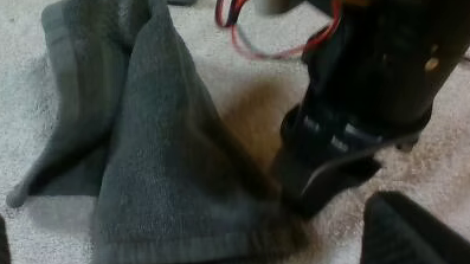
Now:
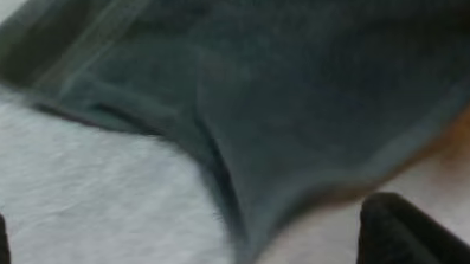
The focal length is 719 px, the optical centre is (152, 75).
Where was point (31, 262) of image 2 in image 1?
out of view
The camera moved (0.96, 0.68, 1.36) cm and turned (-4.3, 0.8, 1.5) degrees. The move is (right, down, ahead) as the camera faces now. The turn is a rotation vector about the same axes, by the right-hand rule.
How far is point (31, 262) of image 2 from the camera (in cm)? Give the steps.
Match in image 1: out of view, so can't triangulate
Depth ≈ 43.0 cm
